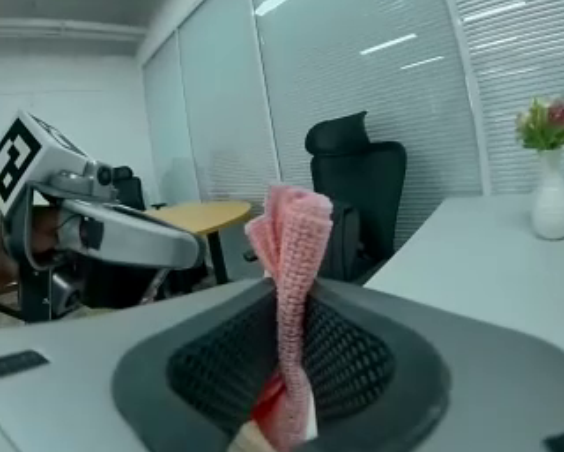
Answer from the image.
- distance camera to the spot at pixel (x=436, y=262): 56.4 cm
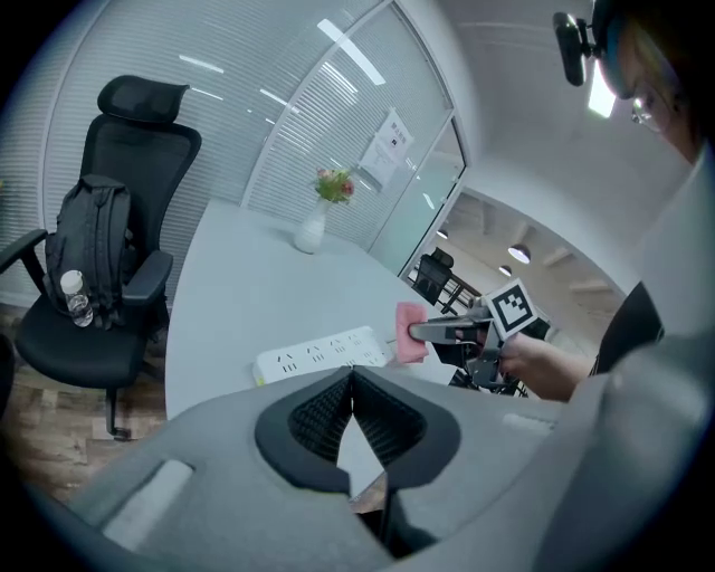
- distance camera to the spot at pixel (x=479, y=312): 22.7 cm
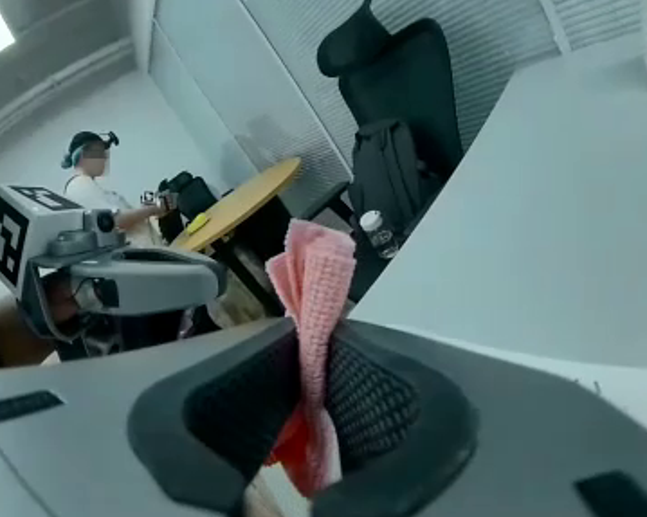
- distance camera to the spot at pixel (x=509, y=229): 26.7 cm
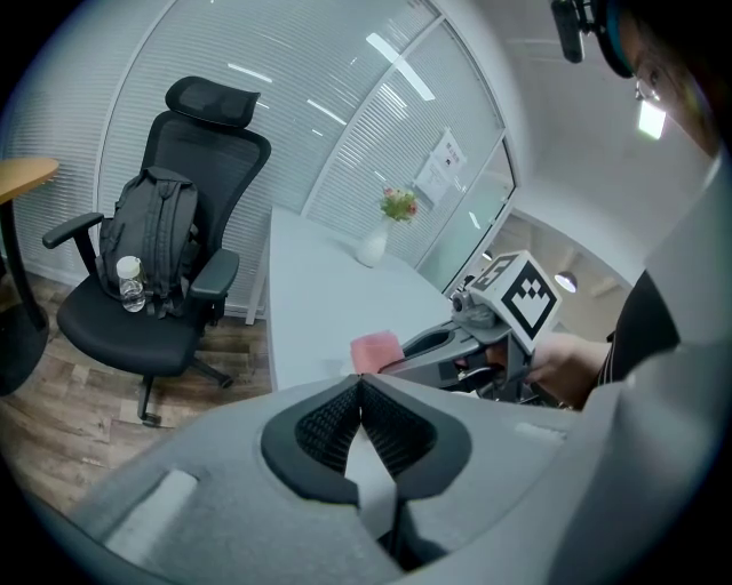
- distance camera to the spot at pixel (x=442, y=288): 218.7 cm
